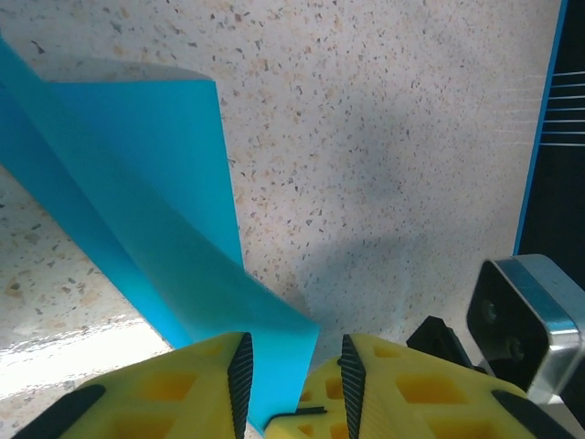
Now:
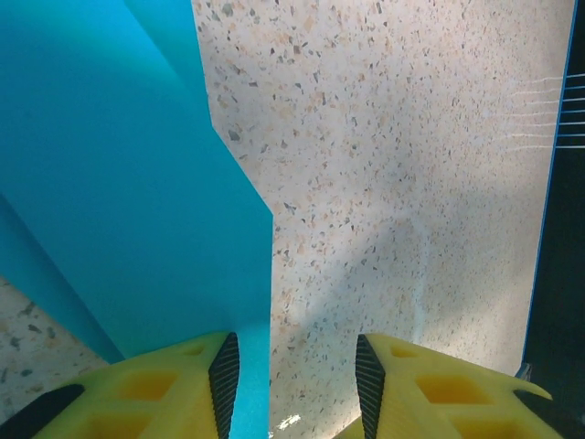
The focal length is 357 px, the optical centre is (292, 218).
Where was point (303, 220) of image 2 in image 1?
[243, 174]
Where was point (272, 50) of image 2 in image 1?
[212, 16]
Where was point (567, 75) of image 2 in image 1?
[553, 73]
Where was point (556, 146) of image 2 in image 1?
[539, 143]
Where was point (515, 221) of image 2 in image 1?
[487, 210]
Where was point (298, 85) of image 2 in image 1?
[238, 50]
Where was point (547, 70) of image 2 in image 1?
[527, 66]
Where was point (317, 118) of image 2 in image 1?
[258, 82]
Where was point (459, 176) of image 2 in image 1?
[419, 156]
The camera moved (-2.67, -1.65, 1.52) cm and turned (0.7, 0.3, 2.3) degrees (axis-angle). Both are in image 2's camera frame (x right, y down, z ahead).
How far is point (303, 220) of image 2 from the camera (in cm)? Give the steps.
Match in image 1: (243, 174)
Lens distortion: small
Corrected for the turn = (243, 174) rotated by (-0.7, -0.3, -2.3) degrees = (240, 180)
Parallax in x = 240 - 303 = -63 px
Pixels from centre = 240 - 292 = -52 px
Depth = (focal length * move right - pixels from centre * move ahead) / parallax = (357 * (-2.67) - (-52) * 1.52) / (-63) = (-953.19 - (-79.04)) / (-63) = -874.15 / (-63) = 13.9 cm
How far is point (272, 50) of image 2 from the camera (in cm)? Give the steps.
Match in image 1: (212, 16)
Lens distortion: small
Corrected for the turn = (212, 16) rotated by (-0.7, -0.3, -2.3) degrees = (203, 25)
Parallax in x = 203 - 272 = -69 px
Pixels from centre = 203 - 292 = -89 px
Depth = (focal length * move right - pixels from centre * move ahead) / parallax = (357 * (-2.67) - (-89) * 1.52) / (-69) = (-953.19 - (-135.28)) / (-69) = -817.91 / (-69) = 11.9 cm
